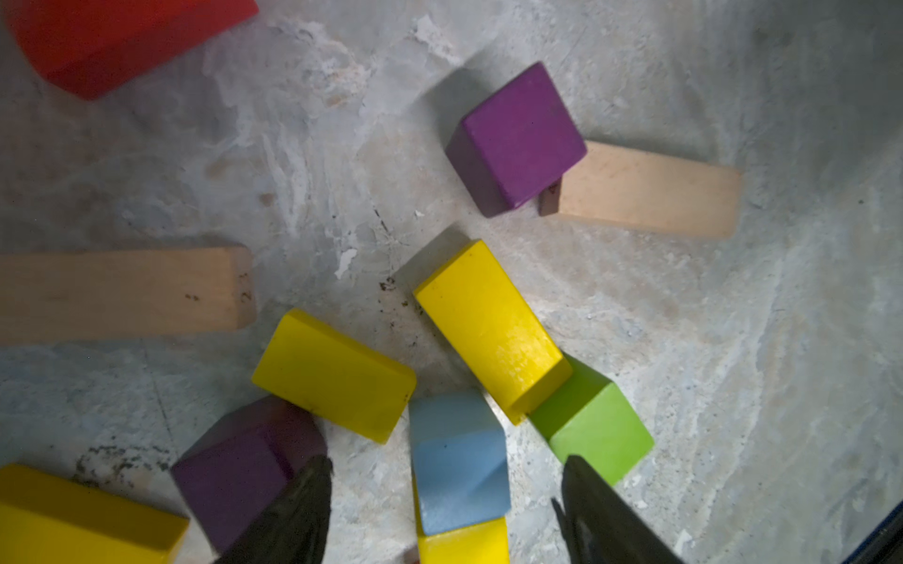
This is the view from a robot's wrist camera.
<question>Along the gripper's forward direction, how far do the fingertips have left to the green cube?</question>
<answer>0.5 inches</answer>
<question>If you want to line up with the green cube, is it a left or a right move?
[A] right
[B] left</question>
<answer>A</answer>
